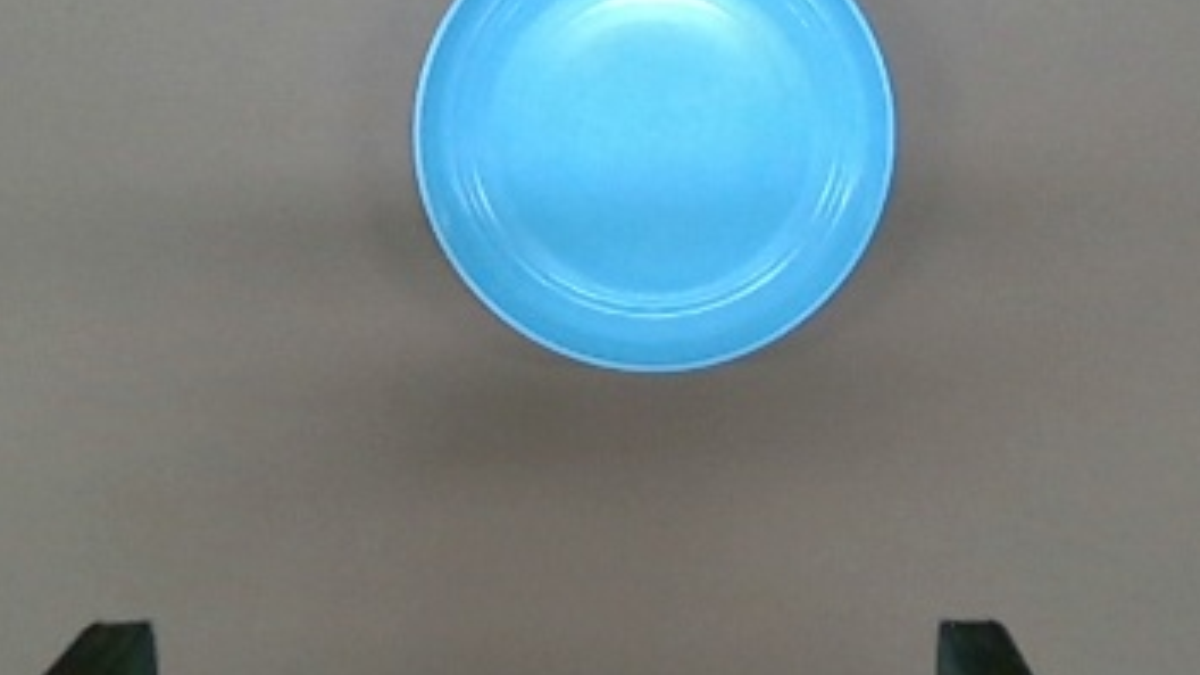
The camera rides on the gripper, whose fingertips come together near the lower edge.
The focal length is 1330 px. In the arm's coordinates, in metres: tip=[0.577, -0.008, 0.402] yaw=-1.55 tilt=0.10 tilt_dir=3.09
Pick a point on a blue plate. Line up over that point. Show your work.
Blue plate: at (659, 110)
Where the gripper would land: (616, 123)
Offset right in the image ≈ 0.019 m
Offset up in the image ≈ 0.005 m
Image right, in the arm's axes = (cos(yaw), sin(yaw)) = (cos(-1.55), sin(-1.55)) = (0.021, -1.000)
Image up, in the arm's axes = (-sin(yaw), cos(yaw)) = (1.000, 0.021)
Move = offset right × image right + offset up × image up = 0.019 × (0.021, -1.000) + 0.005 × (1.000, 0.021) = (0.005, -0.019) m
Goal = tip + move = (0.577, -0.008) + (0.005, -0.019) = (0.582, -0.027) m
Distance to move = √(0.005² + (-0.019)²) = 0.01965 m
Lined up already (within 0.02 m)? 0.01965 < 0.02, so yes
